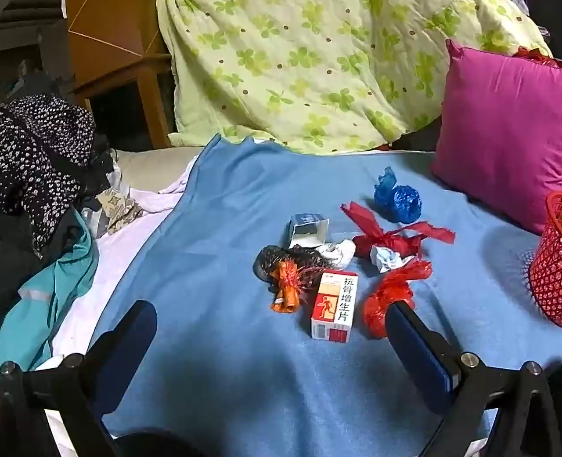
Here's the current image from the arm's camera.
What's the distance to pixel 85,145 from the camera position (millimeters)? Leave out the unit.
679

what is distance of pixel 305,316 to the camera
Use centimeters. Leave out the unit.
35.0

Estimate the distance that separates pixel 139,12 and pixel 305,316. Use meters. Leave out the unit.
1.173

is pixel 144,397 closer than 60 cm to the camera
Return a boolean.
True

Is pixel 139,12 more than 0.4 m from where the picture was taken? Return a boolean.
True

